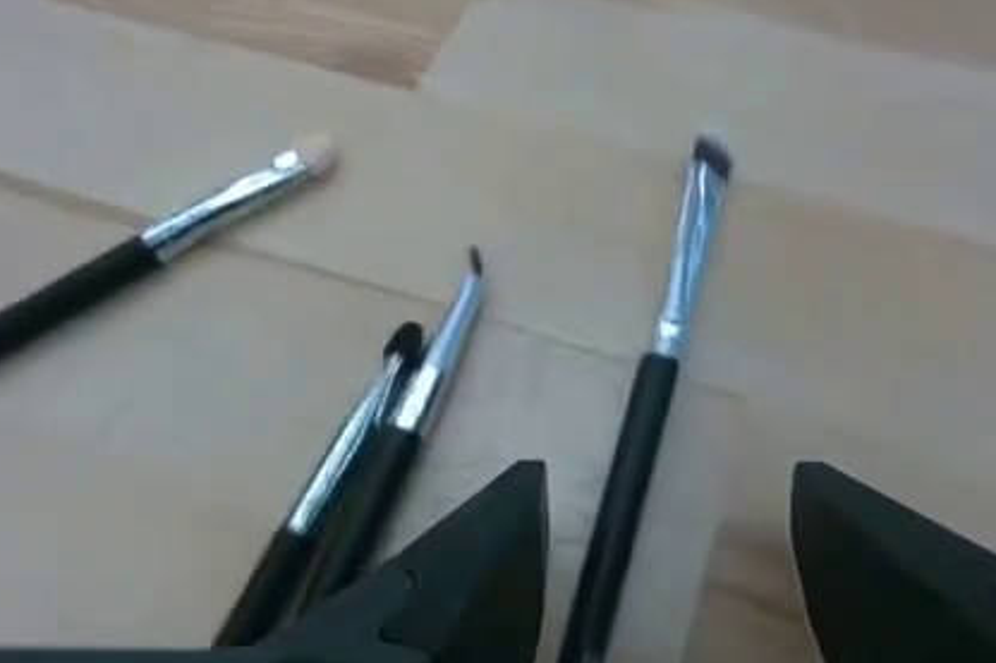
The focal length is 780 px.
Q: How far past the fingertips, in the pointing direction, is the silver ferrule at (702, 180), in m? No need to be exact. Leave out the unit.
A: 0.05
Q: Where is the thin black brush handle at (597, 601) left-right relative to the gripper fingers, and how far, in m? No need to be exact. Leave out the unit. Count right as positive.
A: -0.01
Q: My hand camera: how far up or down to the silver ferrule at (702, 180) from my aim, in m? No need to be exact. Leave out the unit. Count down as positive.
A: -0.03
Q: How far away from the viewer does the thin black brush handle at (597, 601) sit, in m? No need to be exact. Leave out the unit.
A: 0.11
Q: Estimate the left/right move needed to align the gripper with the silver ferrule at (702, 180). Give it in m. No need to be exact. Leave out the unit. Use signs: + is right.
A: 0.01
